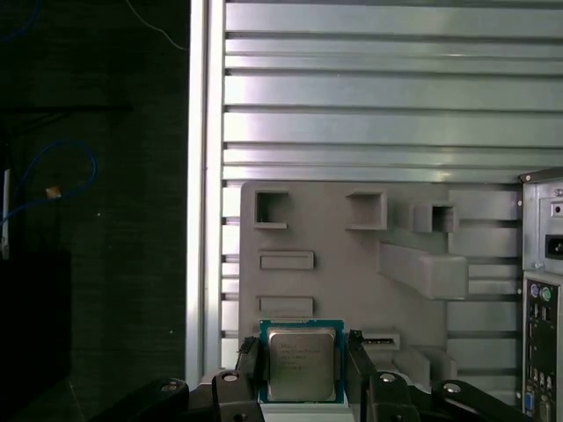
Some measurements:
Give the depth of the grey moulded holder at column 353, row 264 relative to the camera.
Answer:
36.3 centimetres
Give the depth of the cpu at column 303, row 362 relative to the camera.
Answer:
13.8 centimetres
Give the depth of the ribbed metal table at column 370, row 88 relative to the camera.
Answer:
37.3 centimetres
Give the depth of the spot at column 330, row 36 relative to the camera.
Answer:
37.4 centimetres
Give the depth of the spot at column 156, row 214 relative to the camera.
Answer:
122.4 centimetres
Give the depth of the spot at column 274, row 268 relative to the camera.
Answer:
36.0 centimetres
